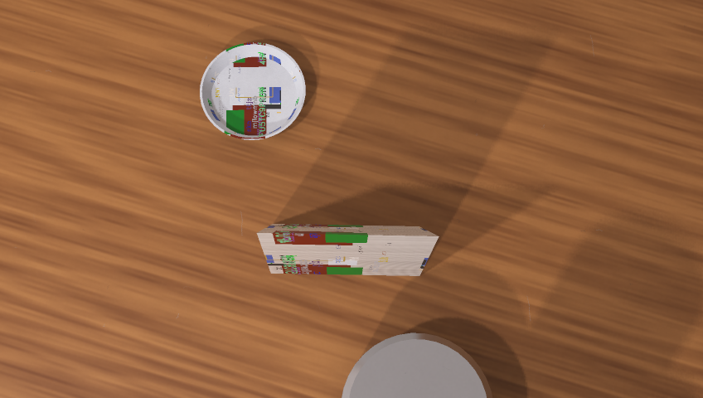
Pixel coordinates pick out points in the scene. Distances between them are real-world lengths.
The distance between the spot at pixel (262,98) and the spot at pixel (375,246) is 0.15 metres.
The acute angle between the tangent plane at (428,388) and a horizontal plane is 0°.
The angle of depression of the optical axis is 74°.
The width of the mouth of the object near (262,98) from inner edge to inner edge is 0.06 metres.
